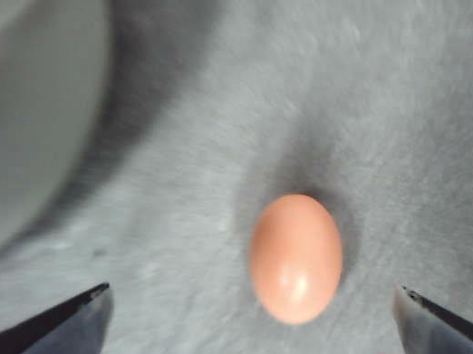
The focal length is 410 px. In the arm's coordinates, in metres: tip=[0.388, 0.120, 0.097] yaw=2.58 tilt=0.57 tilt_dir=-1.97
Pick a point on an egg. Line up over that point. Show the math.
Egg: at (295, 257)
Where the gripper would land: (271, 294)
Error right in the image ≈ 0.011 m
Error up in the image ≈ 0.016 m
Image right, in the arm's axes = (cos(yaw), sin(yaw)) = (cos(2.58), sin(2.58)) = (-0.846, 0.533)
Image up, in the arm's axes = (-sin(yaw), cos(yaw)) = (-0.533, -0.846)
Move = error right · image right + error up · image up = 0.011 · (-0.846, 0.533) + 0.016 · (-0.533, -0.846) = (-0.018, -0.008) m
Target = tip + move = (0.388, 0.120) + (-0.018, -0.008) = (0.370, 0.112) m
Length of the move = √((-0.018)² + (-0.008)²) = 0.01970 m
Lined up before moving (within 0.02 m)? 0.01970 < 0.02, so yes
